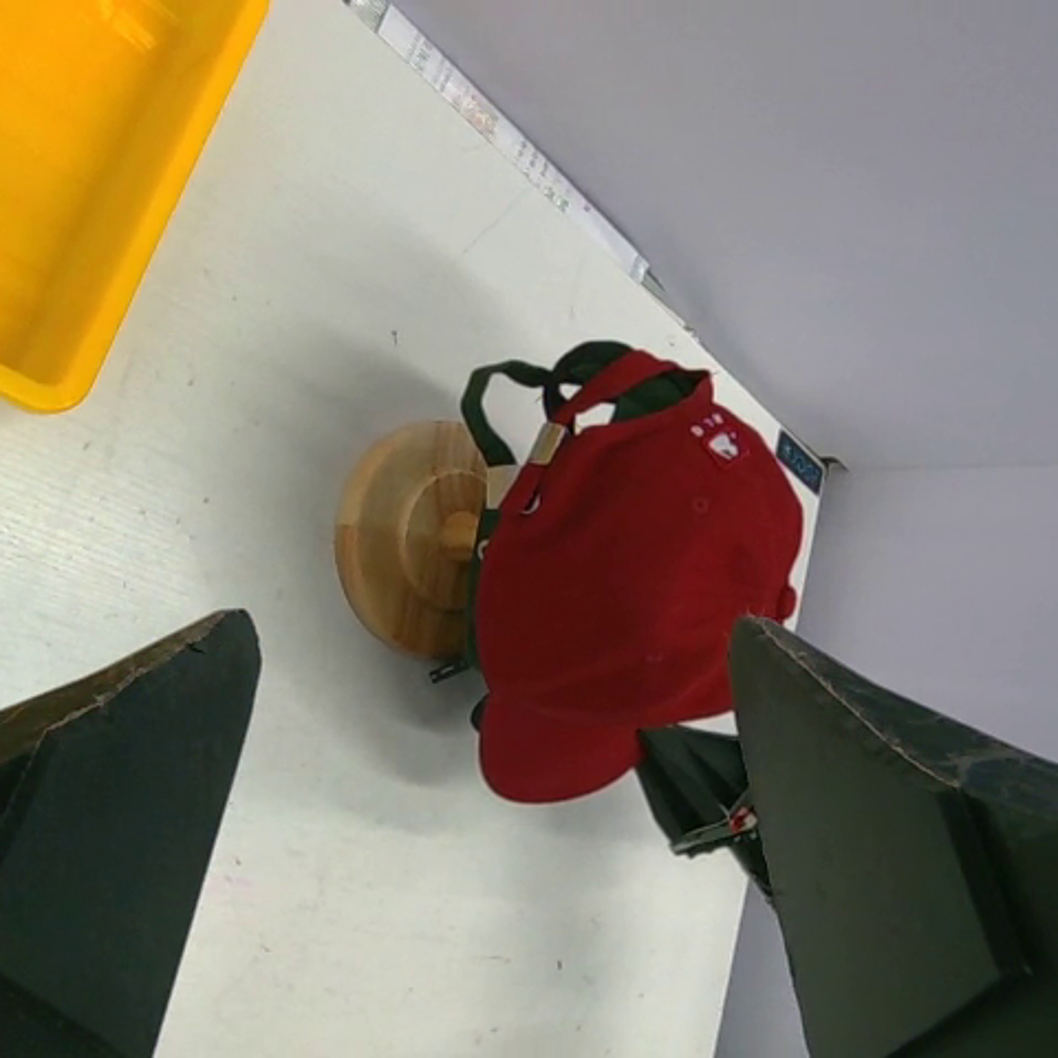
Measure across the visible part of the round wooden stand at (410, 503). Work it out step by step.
Physical span ≈ 14.1 cm
Edges: (391, 643), (422, 423)
Span in the image = √((422 - 391)² + (643 - 423)²) = 222 px
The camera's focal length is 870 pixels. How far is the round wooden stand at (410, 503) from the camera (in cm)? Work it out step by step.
Depth = focal length · physical span / span in the image = 870 · 14.1 / 222 = 55.3 cm
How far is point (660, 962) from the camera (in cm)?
77.3
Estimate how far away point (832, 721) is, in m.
0.100
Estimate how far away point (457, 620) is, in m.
0.567
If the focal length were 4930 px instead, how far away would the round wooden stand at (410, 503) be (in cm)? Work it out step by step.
Depth = focal length · physical span / span in the image = 4930 · 14.1 / 222 = 313.1 cm
